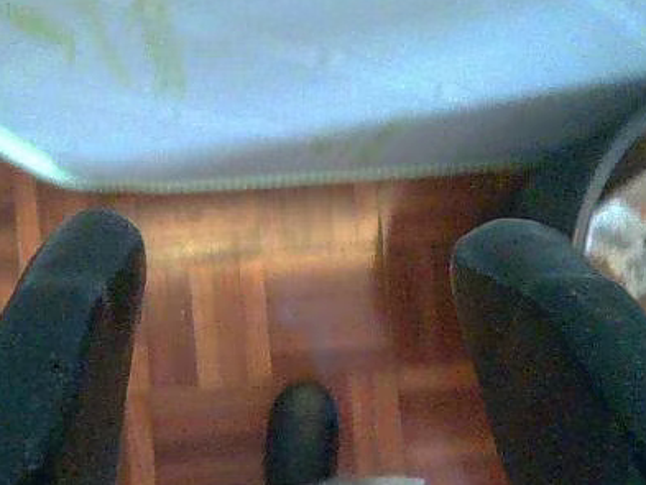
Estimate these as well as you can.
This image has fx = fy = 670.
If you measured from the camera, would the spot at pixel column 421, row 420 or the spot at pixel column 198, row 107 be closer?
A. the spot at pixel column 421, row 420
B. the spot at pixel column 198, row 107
B.
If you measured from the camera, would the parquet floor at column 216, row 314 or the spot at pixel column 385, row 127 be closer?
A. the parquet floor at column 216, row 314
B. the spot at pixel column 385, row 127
B.
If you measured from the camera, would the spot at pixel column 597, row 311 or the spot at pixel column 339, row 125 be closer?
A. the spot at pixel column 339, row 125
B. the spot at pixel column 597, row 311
B.
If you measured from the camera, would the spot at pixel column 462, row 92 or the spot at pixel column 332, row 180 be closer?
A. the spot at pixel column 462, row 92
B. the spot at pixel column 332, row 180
A.
